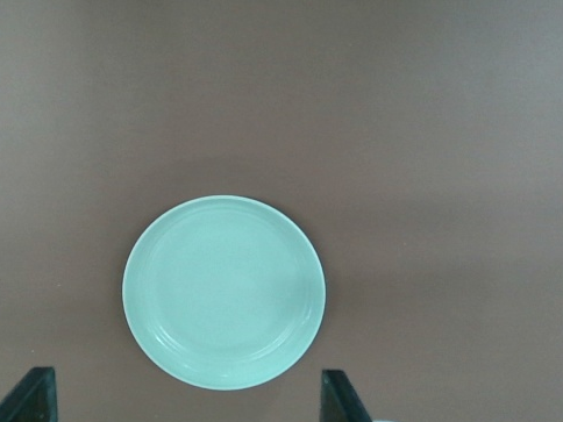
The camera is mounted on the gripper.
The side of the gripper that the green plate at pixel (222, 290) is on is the right.
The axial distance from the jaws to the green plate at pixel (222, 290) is 0.293 m.
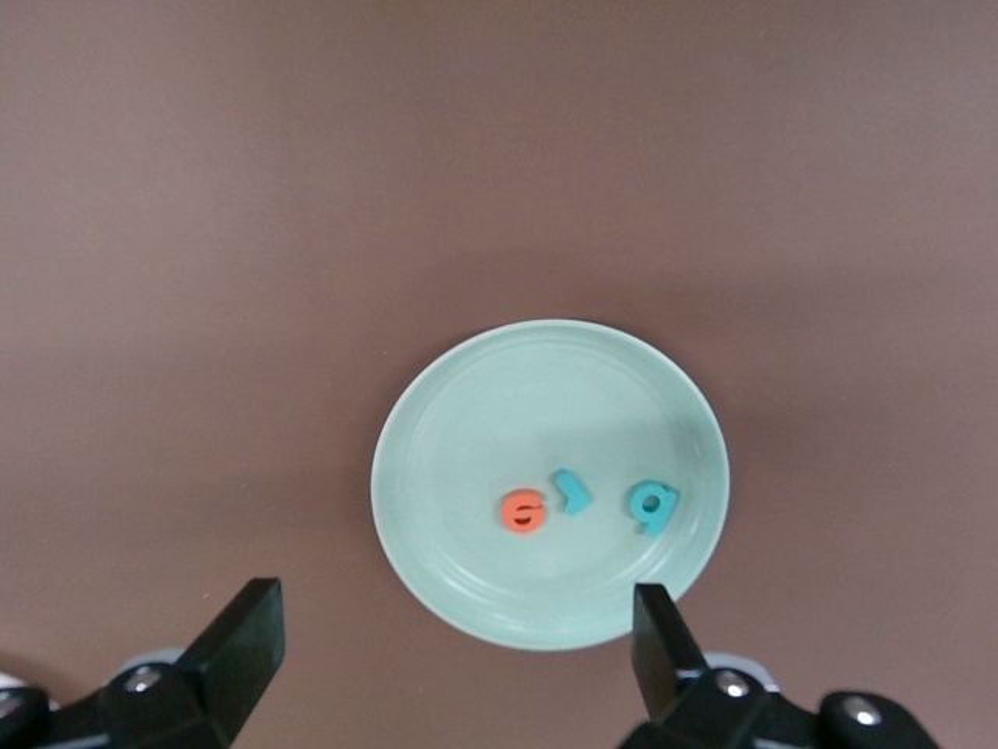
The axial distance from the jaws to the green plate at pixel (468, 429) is 0.191 m.
